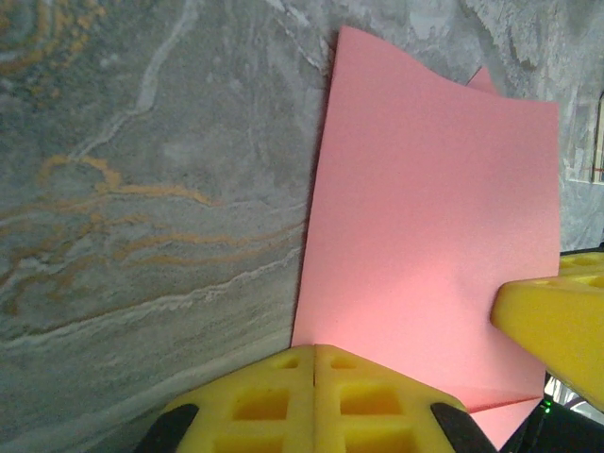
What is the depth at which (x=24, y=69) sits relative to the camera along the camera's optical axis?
4.3 centimetres

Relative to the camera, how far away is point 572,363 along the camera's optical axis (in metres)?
0.106

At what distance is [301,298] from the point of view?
0.283 feet

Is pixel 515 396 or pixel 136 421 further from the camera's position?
pixel 515 396

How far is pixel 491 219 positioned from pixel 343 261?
0.060 m

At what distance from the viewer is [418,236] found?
0.105 metres

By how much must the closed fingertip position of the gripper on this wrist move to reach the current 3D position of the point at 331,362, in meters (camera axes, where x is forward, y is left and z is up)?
(-0.012, -0.004, 0.005)

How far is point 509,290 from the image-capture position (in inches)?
4.71

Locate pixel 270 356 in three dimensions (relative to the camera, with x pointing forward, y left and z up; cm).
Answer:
(8.4, 0.8, -2.9)

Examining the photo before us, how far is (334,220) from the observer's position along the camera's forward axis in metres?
0.087

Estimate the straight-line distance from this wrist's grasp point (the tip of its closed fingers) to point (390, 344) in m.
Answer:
0.027

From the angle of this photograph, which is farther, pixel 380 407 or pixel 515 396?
pixel 515 396

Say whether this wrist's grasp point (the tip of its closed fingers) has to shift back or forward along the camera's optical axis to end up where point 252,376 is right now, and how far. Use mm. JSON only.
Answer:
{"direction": "back", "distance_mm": 19}

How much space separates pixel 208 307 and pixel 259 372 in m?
0.018

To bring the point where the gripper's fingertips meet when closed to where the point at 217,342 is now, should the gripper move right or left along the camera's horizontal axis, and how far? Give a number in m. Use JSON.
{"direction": "left", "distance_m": 0.019}

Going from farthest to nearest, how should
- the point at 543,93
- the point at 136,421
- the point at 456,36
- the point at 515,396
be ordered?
1. the point at 543,93
2. the point at 515,396
3. the point at 456,36
4. the point at 136,421

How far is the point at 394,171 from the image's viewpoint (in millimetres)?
95

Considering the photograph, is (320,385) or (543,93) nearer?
(320,385)

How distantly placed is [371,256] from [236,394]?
47 millimetres

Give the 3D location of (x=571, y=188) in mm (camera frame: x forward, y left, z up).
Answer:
(270, -195, 29)

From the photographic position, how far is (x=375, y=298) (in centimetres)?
10.0

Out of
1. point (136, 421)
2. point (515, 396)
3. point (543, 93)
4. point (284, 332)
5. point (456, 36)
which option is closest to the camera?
point (136, 421)

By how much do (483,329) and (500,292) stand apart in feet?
0.046

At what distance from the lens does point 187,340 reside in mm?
68

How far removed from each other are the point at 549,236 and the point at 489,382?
55mm

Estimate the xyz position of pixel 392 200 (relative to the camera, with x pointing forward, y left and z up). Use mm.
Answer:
(96, -22, 7)
